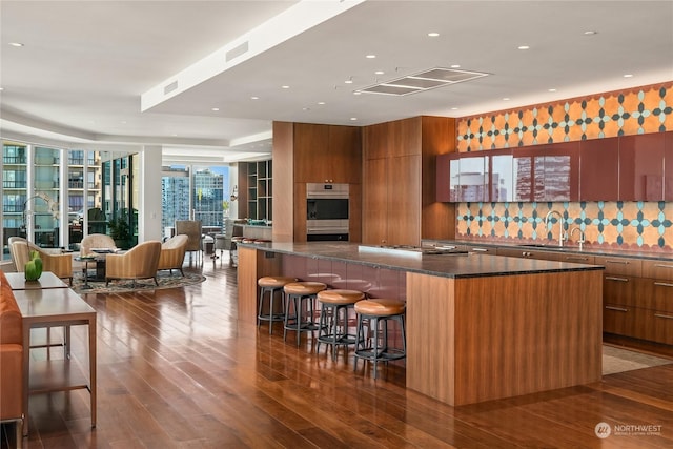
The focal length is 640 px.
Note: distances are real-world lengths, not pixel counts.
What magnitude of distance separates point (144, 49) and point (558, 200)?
4877mm

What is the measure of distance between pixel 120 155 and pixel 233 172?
427cm

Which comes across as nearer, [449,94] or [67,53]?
[67,53]

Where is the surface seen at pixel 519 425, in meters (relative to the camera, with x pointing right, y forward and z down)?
(1.13, 3.94, 1.24)

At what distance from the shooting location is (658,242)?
6742 millimetres

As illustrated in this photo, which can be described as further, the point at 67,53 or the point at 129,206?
the point at 129,206

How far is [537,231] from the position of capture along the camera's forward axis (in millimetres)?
8156

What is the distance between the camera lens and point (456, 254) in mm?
5988

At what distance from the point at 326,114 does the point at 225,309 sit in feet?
9.93

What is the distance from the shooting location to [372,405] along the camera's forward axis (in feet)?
14.2

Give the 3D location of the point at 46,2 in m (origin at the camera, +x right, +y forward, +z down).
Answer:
(-2.16, 4.78, -1.66)

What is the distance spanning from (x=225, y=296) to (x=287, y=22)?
18.3 ft

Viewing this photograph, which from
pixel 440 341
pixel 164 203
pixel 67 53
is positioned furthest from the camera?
pixel 164 203

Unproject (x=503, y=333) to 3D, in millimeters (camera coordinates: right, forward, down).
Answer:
(1180, 4527, 774)

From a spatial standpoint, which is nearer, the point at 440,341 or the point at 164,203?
the point at 440,341

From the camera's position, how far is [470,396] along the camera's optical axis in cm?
439

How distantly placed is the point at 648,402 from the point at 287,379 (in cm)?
260

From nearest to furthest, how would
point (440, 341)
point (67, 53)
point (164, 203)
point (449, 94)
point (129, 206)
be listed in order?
1. point (440, 341)
2. point (67, 53)
3. point (449, 94)
4. point (129, 206)
5. point (164, 203)

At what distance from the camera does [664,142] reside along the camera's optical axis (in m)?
6.36

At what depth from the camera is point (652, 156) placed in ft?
21.2

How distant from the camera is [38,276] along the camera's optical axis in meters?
5.31

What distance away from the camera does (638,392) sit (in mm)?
4660

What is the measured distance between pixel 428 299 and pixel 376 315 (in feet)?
1.94
